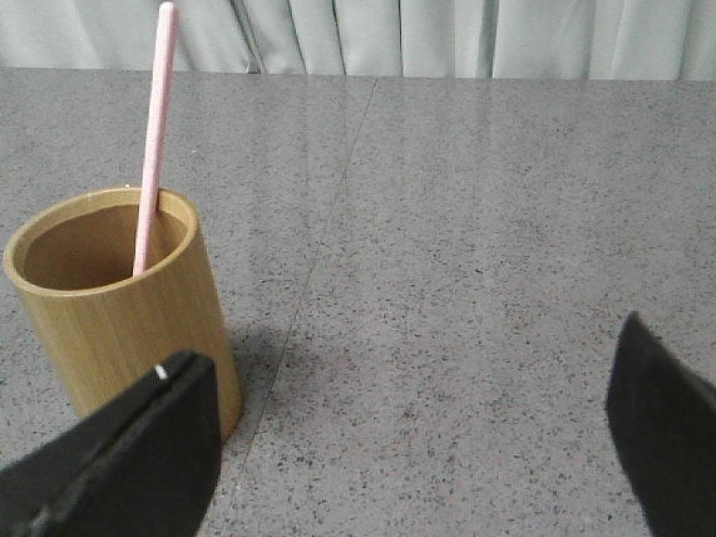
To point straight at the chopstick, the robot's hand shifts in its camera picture up.
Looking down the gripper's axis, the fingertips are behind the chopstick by twenty centimetres.
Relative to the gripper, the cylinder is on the left.
